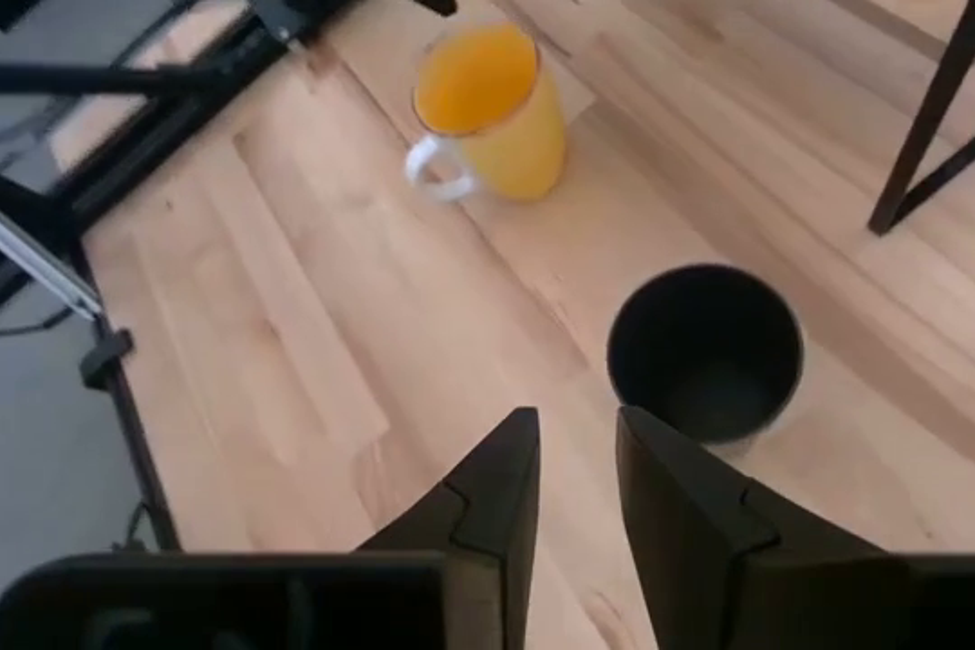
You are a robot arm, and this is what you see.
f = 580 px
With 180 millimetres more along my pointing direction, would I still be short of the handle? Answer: yes
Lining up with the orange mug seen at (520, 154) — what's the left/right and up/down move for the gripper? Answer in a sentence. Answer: Go 15 millimetres left and 30 millimetres up.
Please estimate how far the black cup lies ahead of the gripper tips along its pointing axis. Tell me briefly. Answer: 205 millimetres or so.
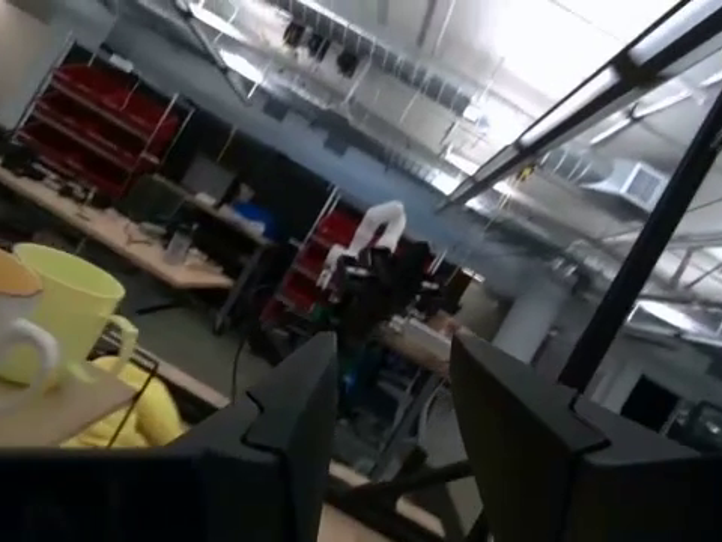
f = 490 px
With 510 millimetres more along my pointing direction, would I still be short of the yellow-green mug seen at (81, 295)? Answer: no
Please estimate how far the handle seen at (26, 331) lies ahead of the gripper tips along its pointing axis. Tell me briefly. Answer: 144 millimetres or so.
